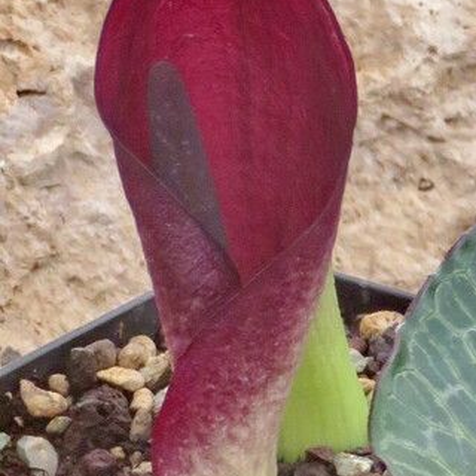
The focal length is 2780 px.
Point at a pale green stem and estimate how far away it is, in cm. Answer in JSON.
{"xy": [325, 388], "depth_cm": 60.8}
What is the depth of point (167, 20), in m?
0.52
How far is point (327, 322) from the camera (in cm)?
60.2
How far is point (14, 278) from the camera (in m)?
0.72
